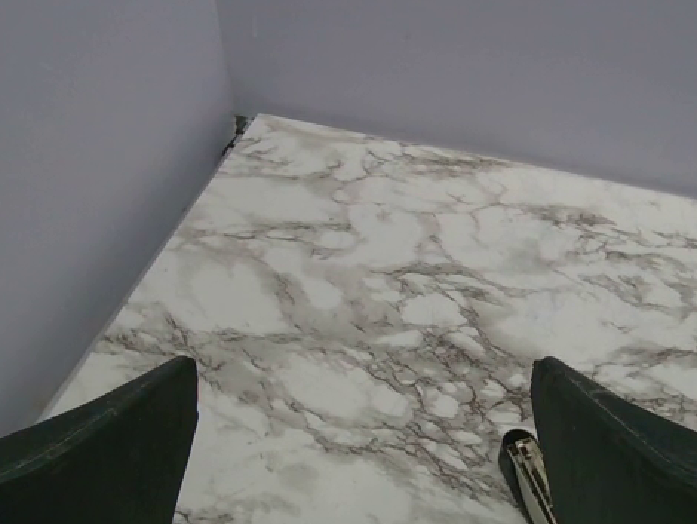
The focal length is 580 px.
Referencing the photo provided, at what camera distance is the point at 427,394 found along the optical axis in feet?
1.520

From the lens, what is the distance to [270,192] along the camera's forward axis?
25.04 inches

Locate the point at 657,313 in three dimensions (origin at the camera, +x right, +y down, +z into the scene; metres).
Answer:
(0.292, 0.049, 0.525)

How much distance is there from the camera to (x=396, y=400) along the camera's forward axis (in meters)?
0.460

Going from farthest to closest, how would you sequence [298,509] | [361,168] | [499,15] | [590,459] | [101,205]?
1. [361,168]
2. [499,15]
3. [101,205]
4. [298,509]
5. [590,459]

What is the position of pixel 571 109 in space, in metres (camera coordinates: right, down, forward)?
(0.246, -0.168, 0.631)

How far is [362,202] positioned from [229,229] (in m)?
0.142

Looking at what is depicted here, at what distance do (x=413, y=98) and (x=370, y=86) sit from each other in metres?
0.052

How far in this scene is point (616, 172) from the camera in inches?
26.14

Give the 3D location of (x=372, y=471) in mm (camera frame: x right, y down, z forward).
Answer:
(18, 153, 417)

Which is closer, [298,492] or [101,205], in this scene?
[298,492]

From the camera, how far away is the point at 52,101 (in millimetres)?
453

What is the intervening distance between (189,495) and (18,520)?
0.359 m

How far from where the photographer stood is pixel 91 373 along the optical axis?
0.475 m

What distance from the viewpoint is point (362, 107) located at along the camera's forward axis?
0.703m

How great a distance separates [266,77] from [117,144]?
0.778ft

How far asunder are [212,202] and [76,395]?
0.793 ft

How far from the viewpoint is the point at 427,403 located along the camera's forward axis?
1.501 ft

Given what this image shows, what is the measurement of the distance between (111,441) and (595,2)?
1.976 ft

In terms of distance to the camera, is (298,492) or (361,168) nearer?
(298,492)

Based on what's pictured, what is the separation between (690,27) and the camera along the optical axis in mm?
544

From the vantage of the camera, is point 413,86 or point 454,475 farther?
point 413,86

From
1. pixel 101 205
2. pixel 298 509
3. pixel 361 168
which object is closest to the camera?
pixel 298 509
